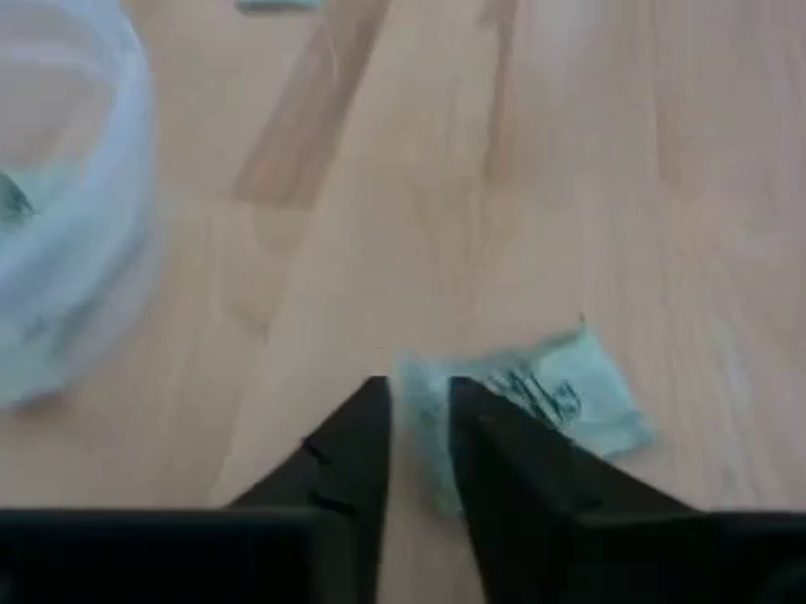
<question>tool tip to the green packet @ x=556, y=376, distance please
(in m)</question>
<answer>0.035 metres.</answer>
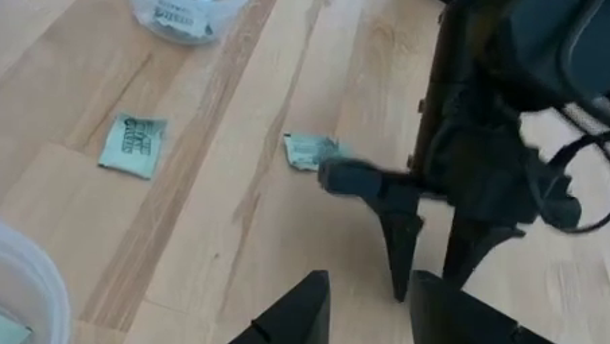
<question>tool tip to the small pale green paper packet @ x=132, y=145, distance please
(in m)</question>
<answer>0.246 metres.</answer>
